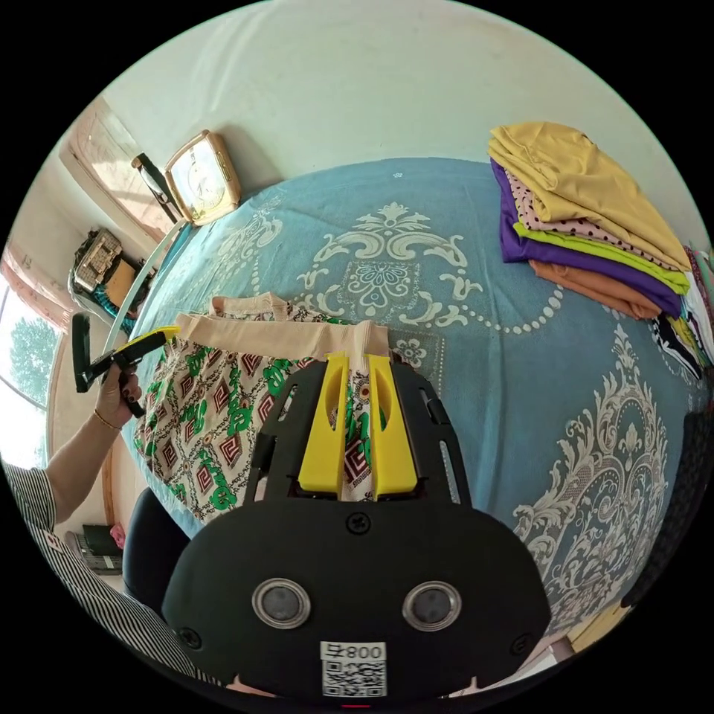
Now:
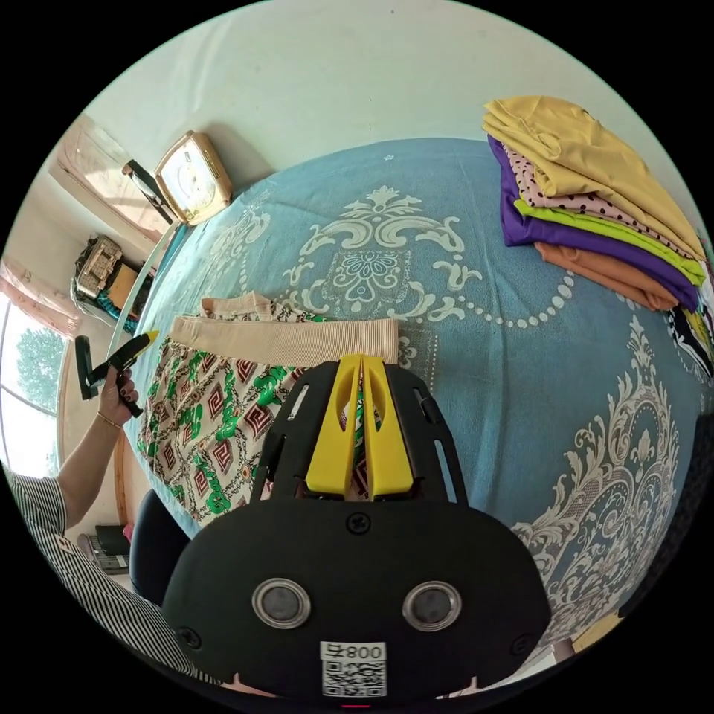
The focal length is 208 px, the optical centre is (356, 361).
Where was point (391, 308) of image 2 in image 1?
[403, 313]
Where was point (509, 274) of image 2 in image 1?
[506, 287]
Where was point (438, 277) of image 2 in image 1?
[444, 288]
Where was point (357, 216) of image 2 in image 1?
[369, 229]
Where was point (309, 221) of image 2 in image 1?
[322, 230]
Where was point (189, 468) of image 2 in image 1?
[191, 465]
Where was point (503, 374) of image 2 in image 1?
[502, 372]
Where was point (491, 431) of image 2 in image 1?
[493, 422]
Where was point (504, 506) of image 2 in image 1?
[506, 491]
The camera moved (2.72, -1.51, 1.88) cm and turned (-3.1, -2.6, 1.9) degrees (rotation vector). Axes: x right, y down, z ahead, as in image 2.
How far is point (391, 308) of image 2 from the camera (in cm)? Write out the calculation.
Match in image 1: (403, 313)
Lens distortion: small
With the camera's turn undone = (403, 313) rotated by (3.1, 2.6, -1.9) degrees = (412, 299)
Shift in x = 412 - 391 = 21 px
Pixels from centre = 412 - 356 = 56 px
Depth = (focal length × move right - pixels from centre × move ahead) / shift = (208 × 2.72 - 56 × 1.88) / 21 = (565.76 - 105.28) / 21 = 460.48 / 21 = 21.9 cm
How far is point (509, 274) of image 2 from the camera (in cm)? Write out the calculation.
Match in image 1: (506, 287)
Lens distortion: too large to triangulate
Depth by eye ≈ 18.7 cm
